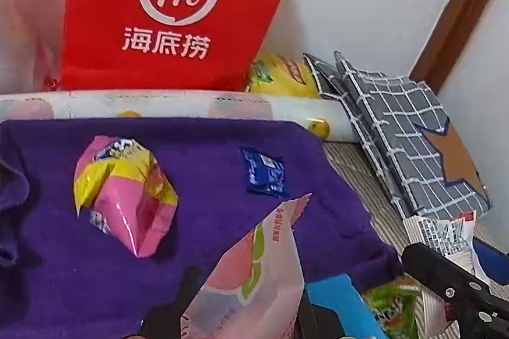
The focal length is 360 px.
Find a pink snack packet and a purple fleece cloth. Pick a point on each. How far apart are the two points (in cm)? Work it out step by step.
Pink snack packet: pixel (236, 327), depth ~ 8.8 cm
Purple fleece cloth: pixel (52, 290), depth ~ 22.4 cm
Offset across the image ~ 14.0 cm
Depth offset = 22.4 - 8.8 = 13.6 cm
Straight-line distance = sqrt(offset across the image**2 + depth offset**2) = sqrt(14.0**2 + 13.6**2) = 19.5 cm
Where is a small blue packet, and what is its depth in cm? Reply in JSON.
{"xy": [265, 172], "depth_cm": 36.9}
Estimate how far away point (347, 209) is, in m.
0.352
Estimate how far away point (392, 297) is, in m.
0.272
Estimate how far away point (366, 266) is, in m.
0.296
